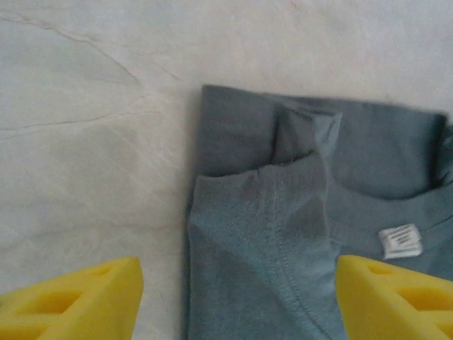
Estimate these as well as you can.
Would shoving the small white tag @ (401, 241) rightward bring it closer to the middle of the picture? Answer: No
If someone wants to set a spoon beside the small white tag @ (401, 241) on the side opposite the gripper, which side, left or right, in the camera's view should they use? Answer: Right
